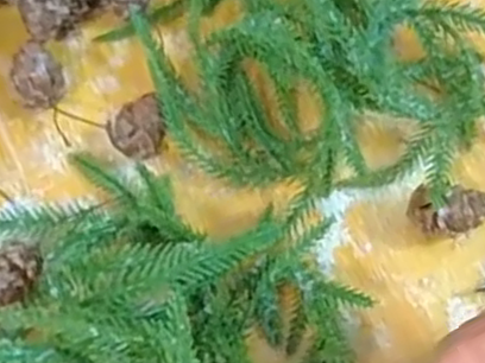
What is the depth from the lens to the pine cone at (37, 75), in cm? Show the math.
Edges: (37, 42), (37, 109)
Actual size across the view ≈ 3.1 cm
Apparent size = 109 − 42 = 67 px
Focal length ≈ 790 px
Depth = focal length × actual size ÷ apparent size = 790 × 3.1 ÷ 67 = 36.6 cm
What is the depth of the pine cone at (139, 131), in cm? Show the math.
Edges: (141, 95), (141, 160)
Actual size across the view ≈ 2.9 cm
Apparent size = 160 − 95 = 65 px
Depth = focal length × actual size ÷ apparent size = 790 × 2.9 ÷ 65 = 35.2 cm
